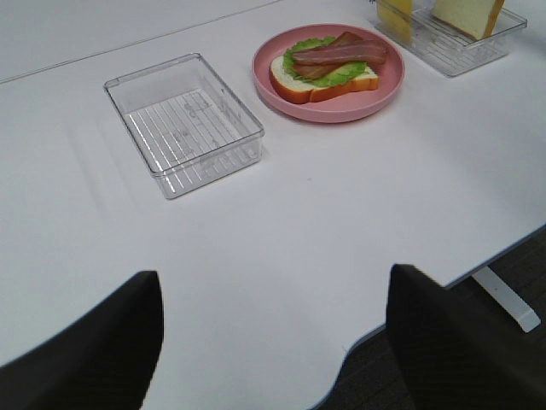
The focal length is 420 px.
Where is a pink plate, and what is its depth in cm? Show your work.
Position in the image: (353, 106)
Edge pixels: (253, 73), (403, 73)
Span in pixels = 403 - 253 = 150 px
True span ~ 20.5 cm
Depth = focal length * true span / span in pixels = 420 * 20.5 / 150 = 57.4 cm
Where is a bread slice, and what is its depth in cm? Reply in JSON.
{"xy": [296, 91], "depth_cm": 55.7}
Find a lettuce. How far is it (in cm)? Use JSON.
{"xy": [350, 70], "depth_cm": 57.6}
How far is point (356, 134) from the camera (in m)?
0.533
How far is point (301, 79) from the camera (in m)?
0.570
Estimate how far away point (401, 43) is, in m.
0.662
